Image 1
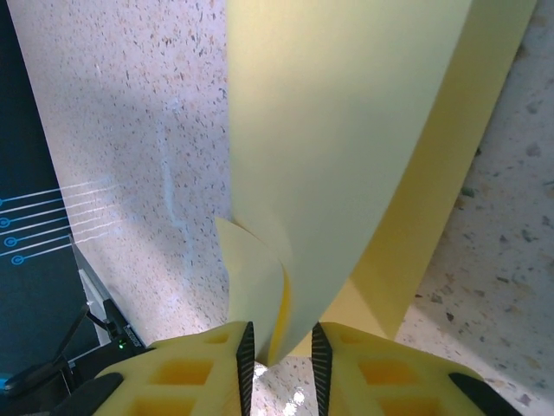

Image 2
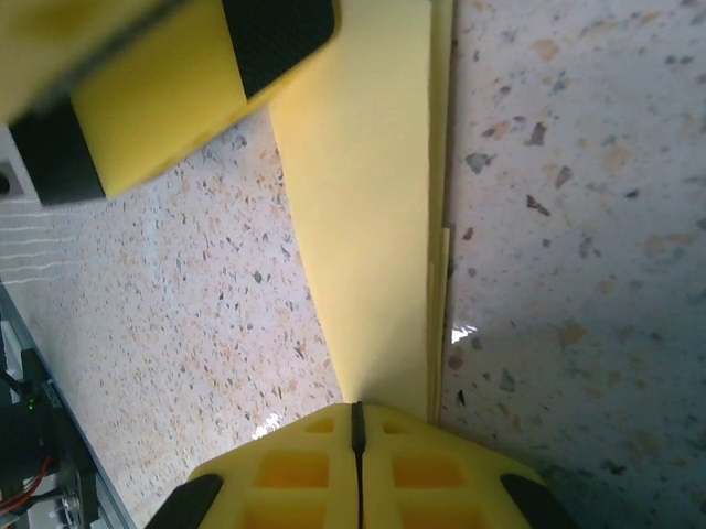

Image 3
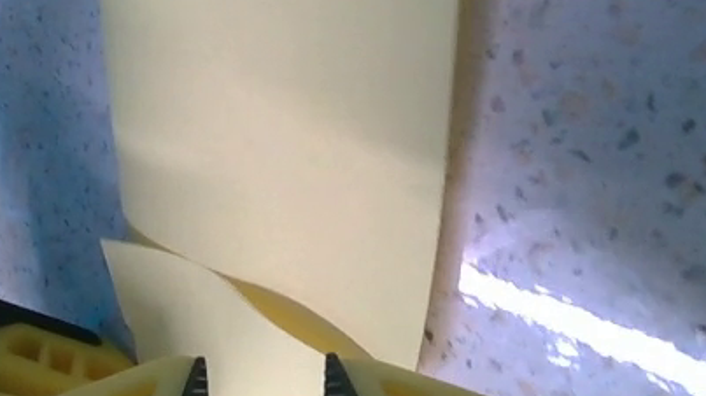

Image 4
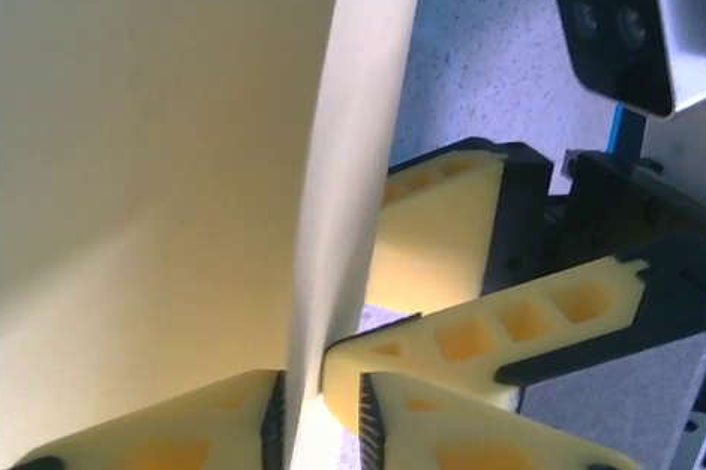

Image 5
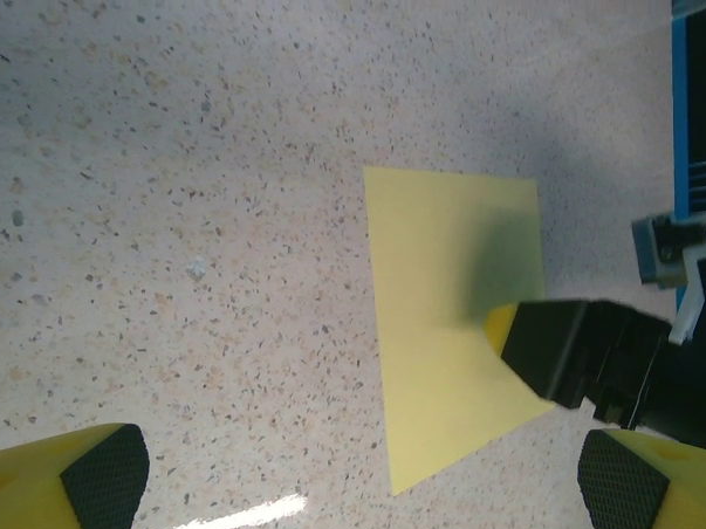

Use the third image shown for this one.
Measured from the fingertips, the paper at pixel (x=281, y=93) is 7 centimetres away.
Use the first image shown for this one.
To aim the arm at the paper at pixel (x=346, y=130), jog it 2 centimetres to the right and 5 centimetres up.
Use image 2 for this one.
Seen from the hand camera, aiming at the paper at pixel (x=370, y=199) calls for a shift up.
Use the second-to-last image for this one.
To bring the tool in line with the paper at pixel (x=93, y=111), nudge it left.
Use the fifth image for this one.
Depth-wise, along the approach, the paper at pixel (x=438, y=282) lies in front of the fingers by 19 centimetres.
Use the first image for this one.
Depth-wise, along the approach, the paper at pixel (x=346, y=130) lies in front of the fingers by 3 centimetres.
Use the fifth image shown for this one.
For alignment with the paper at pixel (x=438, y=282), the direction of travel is right.
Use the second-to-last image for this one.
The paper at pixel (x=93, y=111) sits 10 centimetres from the camera.
